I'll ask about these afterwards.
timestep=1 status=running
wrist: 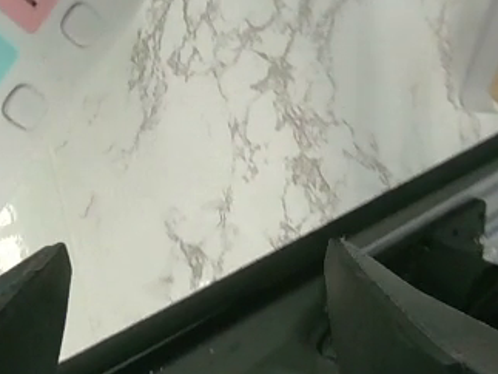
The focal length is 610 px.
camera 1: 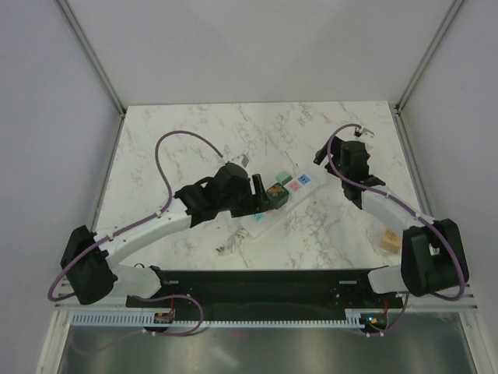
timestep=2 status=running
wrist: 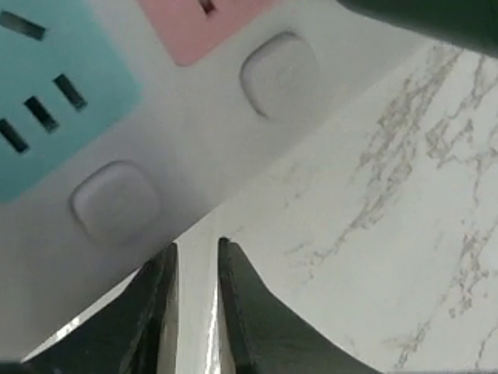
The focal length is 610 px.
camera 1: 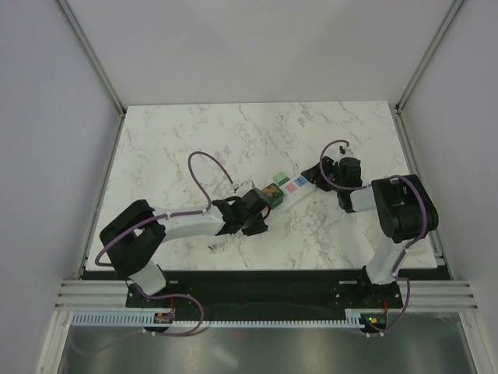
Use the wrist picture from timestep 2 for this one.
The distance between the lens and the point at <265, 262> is 18.8cm.
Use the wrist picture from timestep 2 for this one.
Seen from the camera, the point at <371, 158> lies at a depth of 19.1cm.
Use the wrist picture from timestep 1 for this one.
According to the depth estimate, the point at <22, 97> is 23.6cm from the camera.
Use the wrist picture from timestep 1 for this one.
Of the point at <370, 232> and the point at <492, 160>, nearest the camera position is the point at <370, 232>.
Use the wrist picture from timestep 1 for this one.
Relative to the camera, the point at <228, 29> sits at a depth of 33.5cm.
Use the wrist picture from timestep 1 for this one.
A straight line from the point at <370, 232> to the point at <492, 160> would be 19.2cm long.
